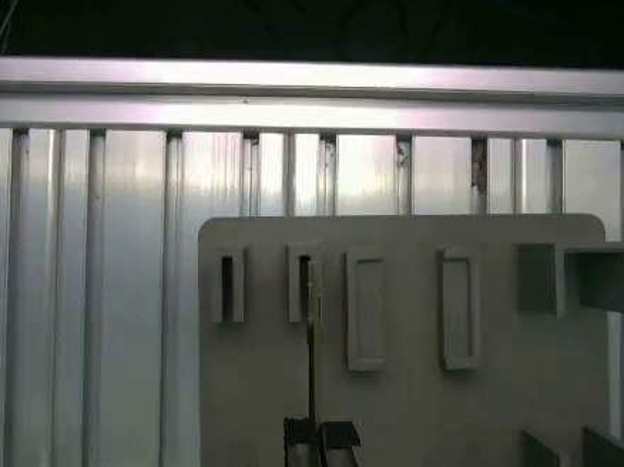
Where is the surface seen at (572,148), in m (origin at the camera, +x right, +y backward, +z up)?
(0.136, -0.302, 0.044)

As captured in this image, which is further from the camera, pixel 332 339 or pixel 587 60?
pixel 587 60

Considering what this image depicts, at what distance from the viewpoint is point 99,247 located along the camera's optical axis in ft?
0.94

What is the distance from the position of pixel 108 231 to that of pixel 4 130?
76 mm

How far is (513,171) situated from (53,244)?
0.24 m

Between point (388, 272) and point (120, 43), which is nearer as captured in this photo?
point (388, 272)

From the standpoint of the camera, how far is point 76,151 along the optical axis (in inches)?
11.24

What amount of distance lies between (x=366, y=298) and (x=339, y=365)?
3.7 cm

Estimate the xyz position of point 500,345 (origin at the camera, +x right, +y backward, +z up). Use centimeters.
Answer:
(9.5, -28.9, -5.6)

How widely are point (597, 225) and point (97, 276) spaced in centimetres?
25.8

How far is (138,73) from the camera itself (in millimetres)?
286

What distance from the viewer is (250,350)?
0.28 meters

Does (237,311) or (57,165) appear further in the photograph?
(57,165)

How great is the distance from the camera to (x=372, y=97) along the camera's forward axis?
29.6cm

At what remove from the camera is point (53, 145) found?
11.19 inches

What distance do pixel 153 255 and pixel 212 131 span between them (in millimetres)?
71

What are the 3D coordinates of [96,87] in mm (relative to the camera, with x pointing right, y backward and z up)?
(-112, -285, 76)

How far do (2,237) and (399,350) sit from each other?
0.21 metres

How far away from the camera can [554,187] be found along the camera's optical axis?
30.3 cm

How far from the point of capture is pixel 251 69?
0.954ft

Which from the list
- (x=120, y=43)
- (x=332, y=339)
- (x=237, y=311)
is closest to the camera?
(x=237, y=311)

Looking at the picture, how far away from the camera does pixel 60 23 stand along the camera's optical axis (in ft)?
3.54

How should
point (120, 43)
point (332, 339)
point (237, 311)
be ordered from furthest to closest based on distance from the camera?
point (120, 43) > point (332, 339) > point (237, 311)
